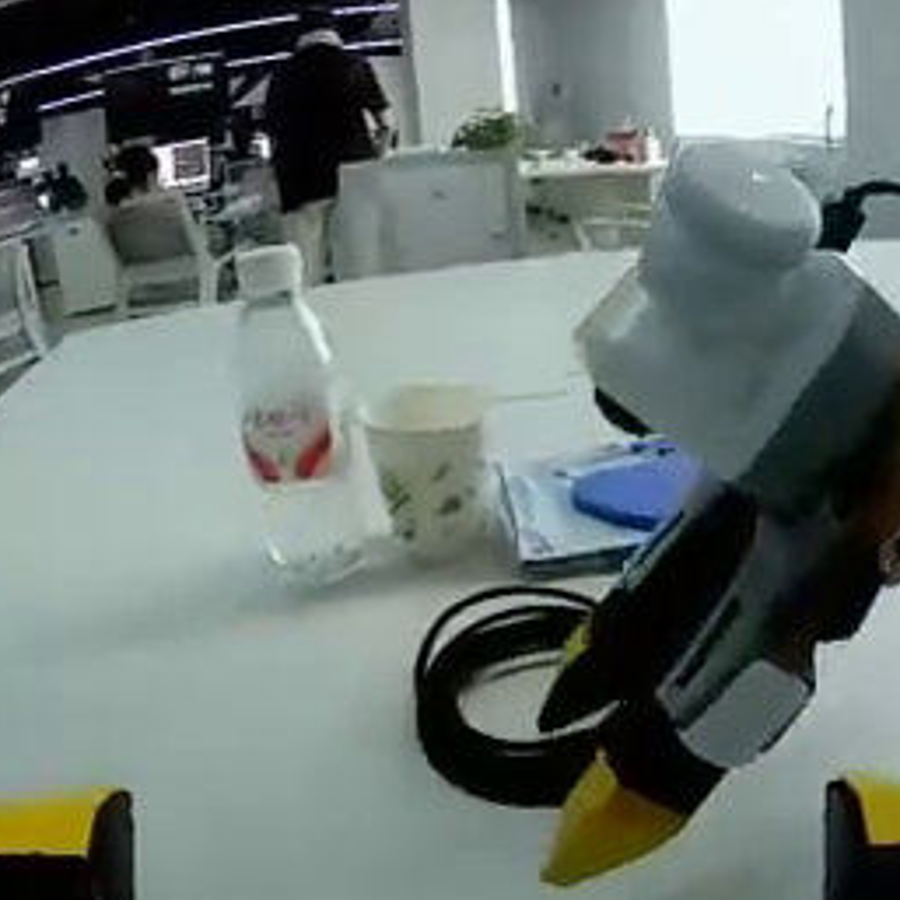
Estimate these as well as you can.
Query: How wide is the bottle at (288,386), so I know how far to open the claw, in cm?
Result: ~4.9 cm.
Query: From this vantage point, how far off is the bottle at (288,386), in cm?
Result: ~34.6 cm.
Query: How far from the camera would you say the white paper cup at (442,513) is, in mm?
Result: ~388 mm.
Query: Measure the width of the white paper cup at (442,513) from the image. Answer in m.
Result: ~0.056 m.
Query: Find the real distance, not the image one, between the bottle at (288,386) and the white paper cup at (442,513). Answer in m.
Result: ~0.105 m.
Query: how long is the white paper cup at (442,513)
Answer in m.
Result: ~0.096 m.
